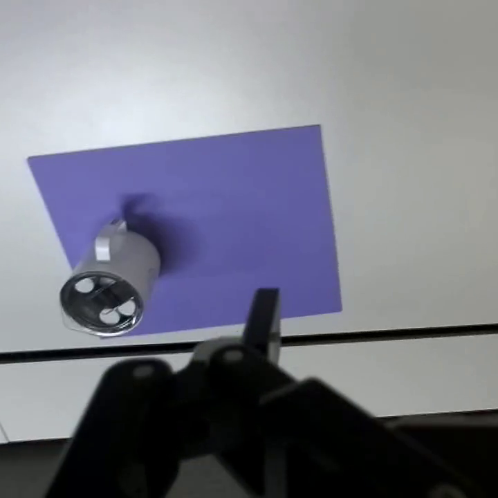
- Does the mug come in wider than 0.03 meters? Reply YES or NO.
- YES
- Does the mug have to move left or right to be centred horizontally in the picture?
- right
